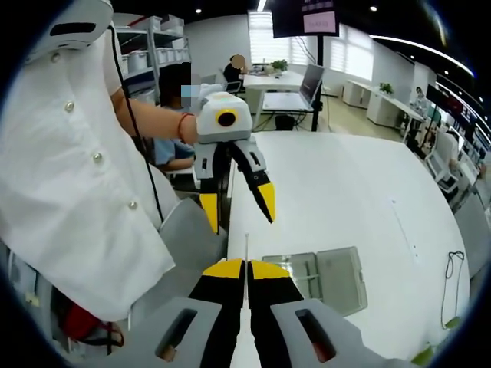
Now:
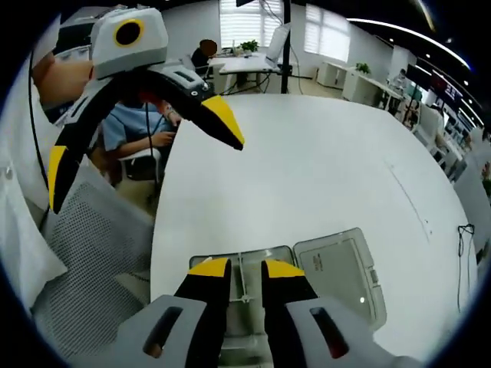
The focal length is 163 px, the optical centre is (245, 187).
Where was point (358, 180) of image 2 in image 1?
[363, 214]
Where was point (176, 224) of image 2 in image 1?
[244, 237]
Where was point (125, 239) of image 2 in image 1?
[210, 246]
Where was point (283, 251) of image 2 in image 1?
[311, 256]
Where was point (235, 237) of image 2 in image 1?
[282, 247]
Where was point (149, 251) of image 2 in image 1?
[225, 252]
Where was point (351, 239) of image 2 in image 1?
[350, 253]
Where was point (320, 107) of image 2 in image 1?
[343, 147]
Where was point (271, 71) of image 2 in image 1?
[306, 111]
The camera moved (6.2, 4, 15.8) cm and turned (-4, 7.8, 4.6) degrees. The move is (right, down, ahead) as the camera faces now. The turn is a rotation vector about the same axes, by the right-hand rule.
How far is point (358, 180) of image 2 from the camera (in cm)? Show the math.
In image 1: (363, 214)
Lens distortion: too large to triangulate
Estimated depth ~ 28.9 cm
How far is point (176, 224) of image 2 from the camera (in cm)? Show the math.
In image 1: (244, 237)
Lens distortion: too large to triangulate
Estimated depth ~ 23.8 cm
